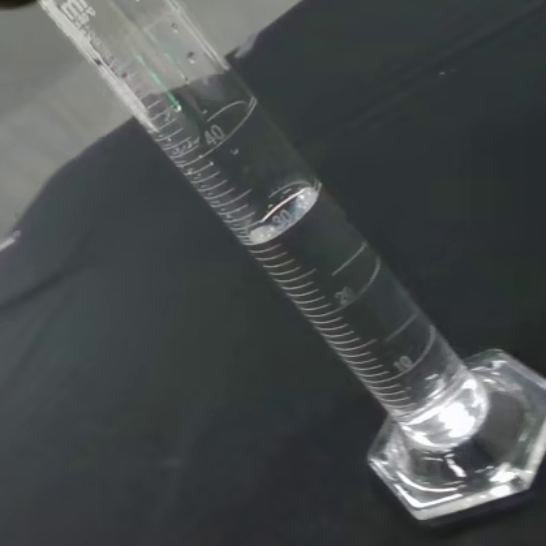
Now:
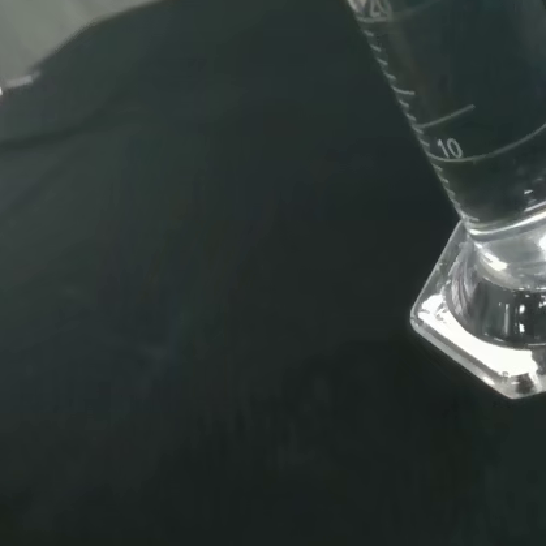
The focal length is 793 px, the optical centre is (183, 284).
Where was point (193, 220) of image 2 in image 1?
[182, 330]
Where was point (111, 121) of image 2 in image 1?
[92, 259]
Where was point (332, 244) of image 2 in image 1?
[305, 318]
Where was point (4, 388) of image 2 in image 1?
[51, 537]
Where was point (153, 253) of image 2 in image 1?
[154, 371]
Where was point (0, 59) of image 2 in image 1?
out of view
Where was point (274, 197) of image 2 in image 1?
[246, 289]
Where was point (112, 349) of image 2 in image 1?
[138, 471]
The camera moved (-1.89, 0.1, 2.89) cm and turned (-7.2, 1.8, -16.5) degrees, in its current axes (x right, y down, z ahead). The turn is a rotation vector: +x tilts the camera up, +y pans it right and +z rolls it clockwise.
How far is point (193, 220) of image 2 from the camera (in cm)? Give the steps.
In image 1: (182, 330)
Lens distortion: small
With the camera's turn undone = (182, 330) rotated by (7.2, -1.8, 16.5) degrees = (159, 226)
Disparity in x = 159 − 193 = -34 px
Pixels from centre = 159 − 183 = -24 px
Depth = (focal length × move right − pixels from centre × move ahead) / disparity = (793 × (-1.89) − (-24) × 2.89) / (-34) = (-1498.77 − (-69.36)) / (-34) = -1429.41 / (-34) = 42.0 cm
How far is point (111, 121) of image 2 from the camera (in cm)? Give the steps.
In image 1: (92, 259)
Lens distortion: small
With the camera's turn undone = (92, 259) rotated by (7.2, -1.8, 16.5) degrees = (91, 130)
Disparity in x = 91 − 111 = -20 px
Pixels from centre = 91 − 183 = -92 px
Depth = (focal length × move right − pixels from centre × move ahead) / disparity = (793 × (-1.89) − (-92) × 2.89) / (-20) = (-1498.77 − (-265.88)) / (-20) = -1232.89 / (-20) = 61.6 cm
